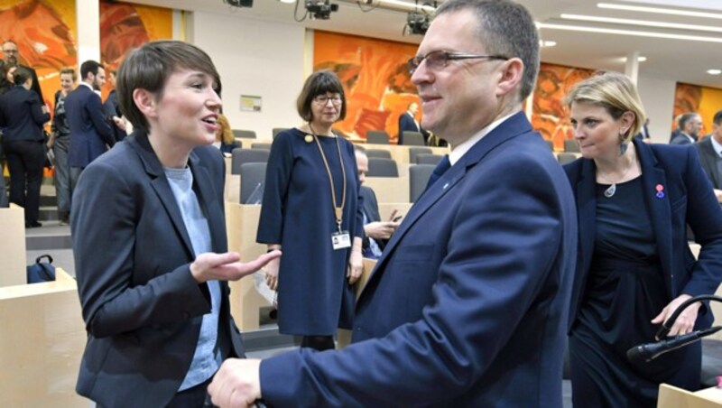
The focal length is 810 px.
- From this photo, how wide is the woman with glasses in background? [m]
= 0.42
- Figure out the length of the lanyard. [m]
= 0.47
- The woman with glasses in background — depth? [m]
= 3.37
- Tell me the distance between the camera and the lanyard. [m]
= 3.39
